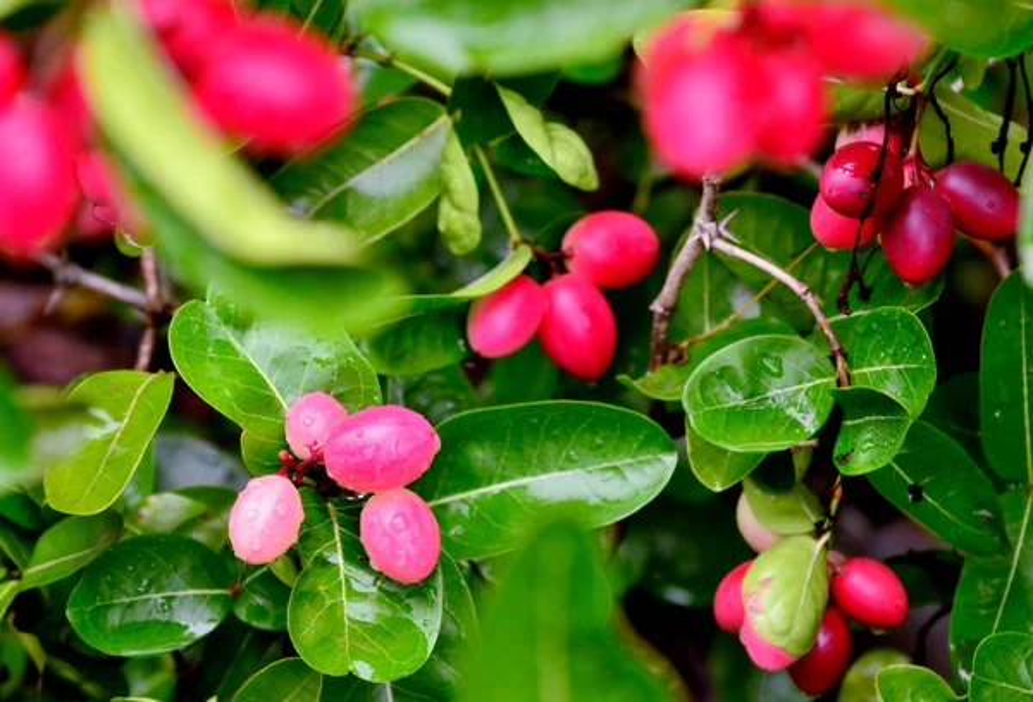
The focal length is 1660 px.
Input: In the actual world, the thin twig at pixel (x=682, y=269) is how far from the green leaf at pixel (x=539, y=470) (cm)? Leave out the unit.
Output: 5.3
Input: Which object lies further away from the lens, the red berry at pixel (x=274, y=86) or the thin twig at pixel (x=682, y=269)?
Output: thin twig
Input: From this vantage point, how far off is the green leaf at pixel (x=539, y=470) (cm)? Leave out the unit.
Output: 32.2
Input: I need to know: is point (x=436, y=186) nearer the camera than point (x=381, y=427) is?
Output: no
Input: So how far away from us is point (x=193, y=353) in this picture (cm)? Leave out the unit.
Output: 31.4
